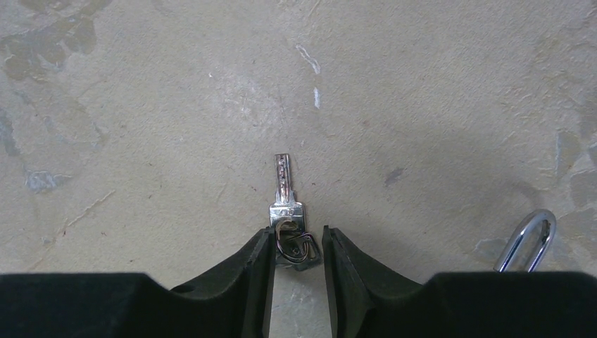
Under 7 centimeters from the camera, the spot at (469,253)? no
Determine the distance from the spot at (469,253) to the spot at (540,59). Give it in cm. A rough figure will do. Digits only. 9
How much distance lies between the spot at (407,155) and the spot at (322,324), point to point? Give it in cm. A rough figure will do. Digits only. 10
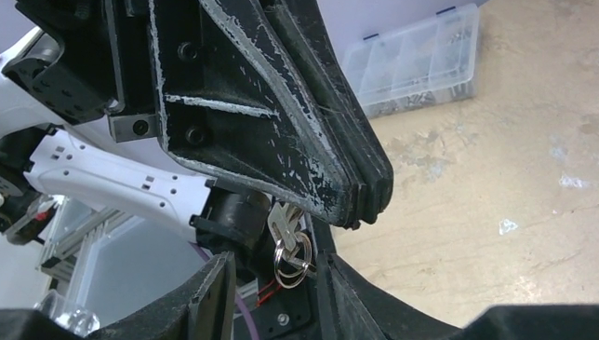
Under 20 centimeters from the camera, the spot at (417,243)? no
Determine the distance from the spot at (528,90) to the spot at (259,157). Give it in cm. A rough figure will do. Digits only. 45
How much distance lies between the spot at (238,296) and the spot at (197,304), point to point? Give it in cm. A rough figure will do. Digits only. 46
